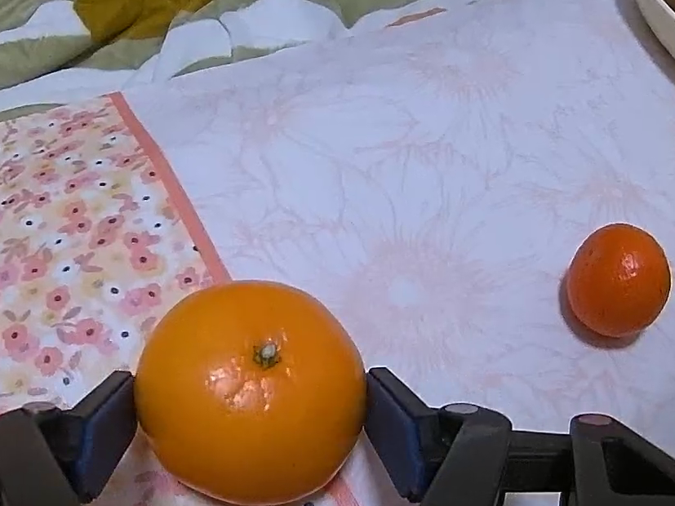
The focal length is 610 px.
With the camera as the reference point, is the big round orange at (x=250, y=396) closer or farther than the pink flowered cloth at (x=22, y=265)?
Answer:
Closer
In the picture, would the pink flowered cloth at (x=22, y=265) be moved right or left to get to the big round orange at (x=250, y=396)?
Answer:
Right
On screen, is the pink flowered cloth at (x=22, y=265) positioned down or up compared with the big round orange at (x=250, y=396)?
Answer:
Up
